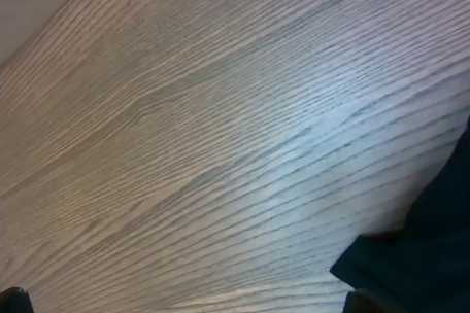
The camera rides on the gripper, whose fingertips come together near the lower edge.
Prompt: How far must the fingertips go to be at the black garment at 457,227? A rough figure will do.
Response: 23 centimetres

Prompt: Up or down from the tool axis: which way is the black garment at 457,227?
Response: down

